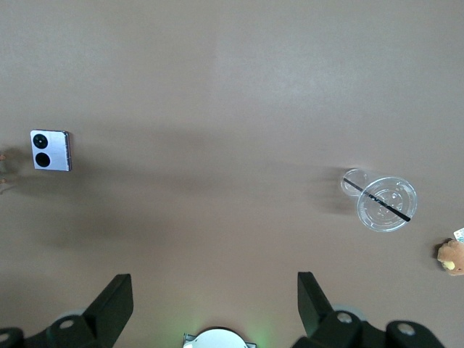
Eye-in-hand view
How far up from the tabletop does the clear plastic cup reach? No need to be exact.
about 148 mm
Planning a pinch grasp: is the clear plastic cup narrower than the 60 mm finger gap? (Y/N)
N
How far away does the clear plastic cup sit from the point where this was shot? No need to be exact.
about 487 mm
